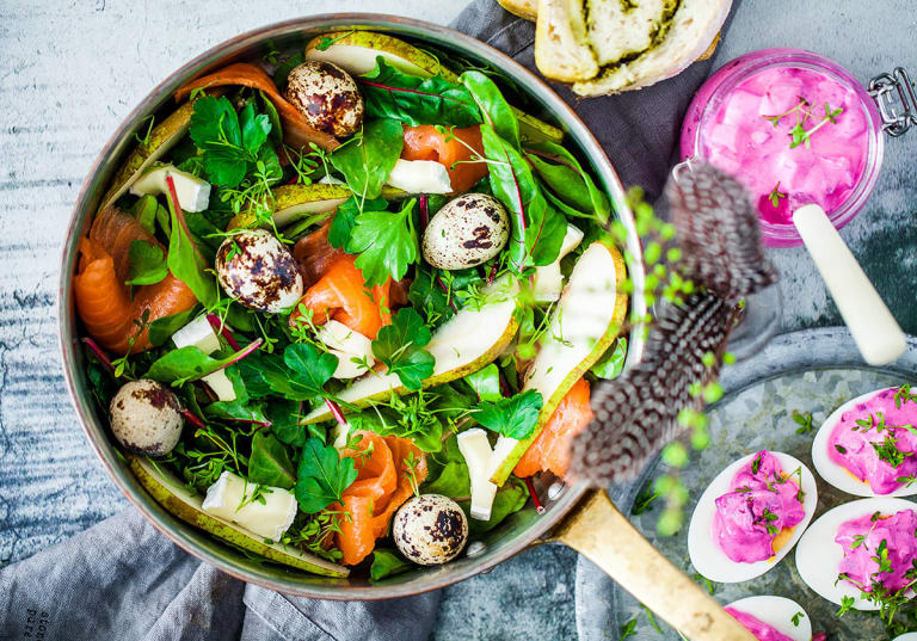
> Determine whether the egg white half at (707, 512) is wider than 0.8 inches. Yes or no?
Yes
> Measured side to side, is the glass jar larger than 1.7 inches? Yes or no?
Yes
> Please work out how wide the metal pan with salad is. (in inches) A rough figure will do.
Roughly 8 inches
> I want to know how far the white spoon at (850, 288) is from the egg white half at (707, 512). (in inches) A rough figure will do.
Roughly 5 inches
> how big is the pear wedge with green skin at (406, 62) lengthwise
(in inches) A rough figure will do.
Roughly 4 inches
